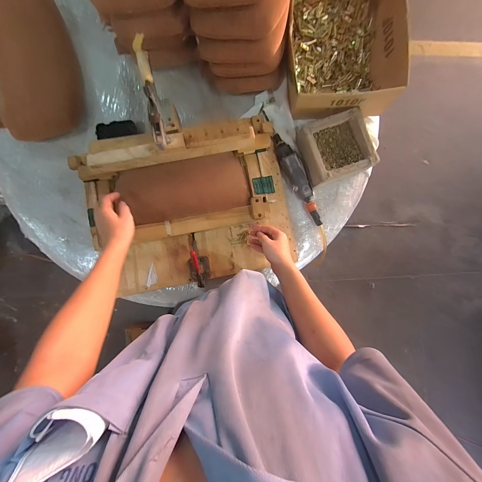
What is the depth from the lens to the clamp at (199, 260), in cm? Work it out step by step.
Edge pixels: (193, 233), (202, 287)
Real size parallel to the image plane ≈ 15.1 cm
Size in the image = sqrt((202 - 193)^2 + (287 - 233)^2) = 55 px
Focal length ≈ 230 px
Distance from the camera = focal length * real size / size in the image = 230 * 15.1 / 55 = 63.1 cm
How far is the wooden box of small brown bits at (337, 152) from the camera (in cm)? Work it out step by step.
Edge pixels: (301, 157), (369, 134)
Real size parallel to the image plane ≈ 20.1 cm
Size in the image = sqrt((369 - 301)^2 + (157 - 134)^2) = 72 px
Distance from the camera = focal length * real size / size in the image = 230 * 20.1 / 72 = 64.2 cm
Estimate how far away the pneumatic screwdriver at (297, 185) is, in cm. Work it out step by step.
Edge pixels: (276, 134), (319, 226)
Real size parallel to the image plane ≈ 29.4 cm
Size in the image = sqrt((319 - 276)^2 + (226 - 134)^2) = 102 px
Distance from the camera = focal length * real size / size in the image = 230 * 29.4 / 102 = 66.3 cm
